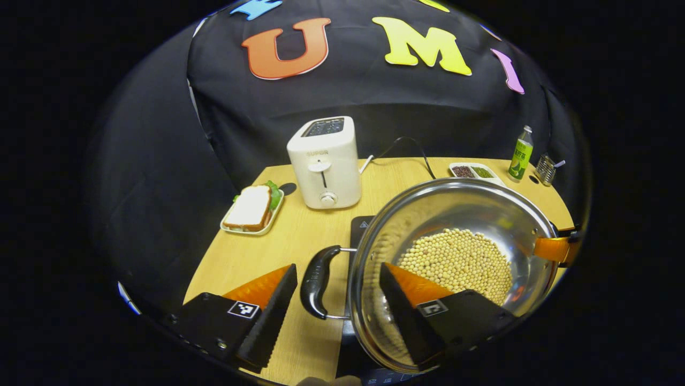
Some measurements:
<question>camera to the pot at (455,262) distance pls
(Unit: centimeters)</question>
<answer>Somewhere near 16.6cm.</answer>
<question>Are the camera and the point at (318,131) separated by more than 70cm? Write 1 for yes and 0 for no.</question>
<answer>0</answer>
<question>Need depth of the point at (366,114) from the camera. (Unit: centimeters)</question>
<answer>Depth: 45.9cm.</answer>
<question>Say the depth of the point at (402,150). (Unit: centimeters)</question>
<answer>52.8cm, roughly.</answer>
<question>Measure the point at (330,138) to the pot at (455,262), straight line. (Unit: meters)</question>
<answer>Somewhere around 0.268m.</answer>
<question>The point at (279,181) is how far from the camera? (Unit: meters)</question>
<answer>Close to 0.431m.</answer>
